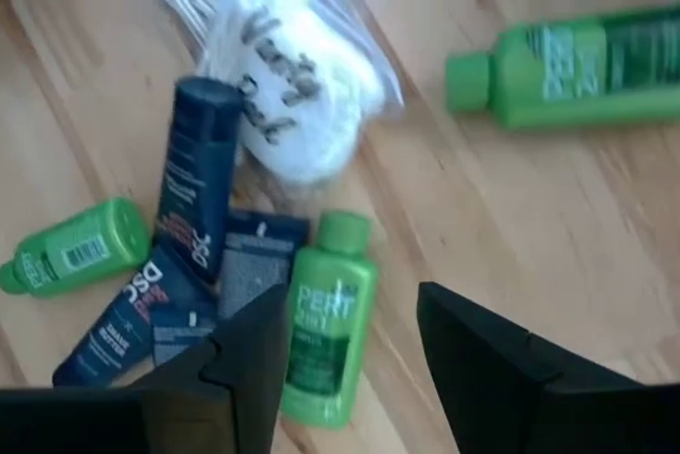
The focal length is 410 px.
| wrist-cam end effector alignment to the green tube | Left by 1 cm / down by 5 cm |
| TCP approach distance the green tube | 5 cm |
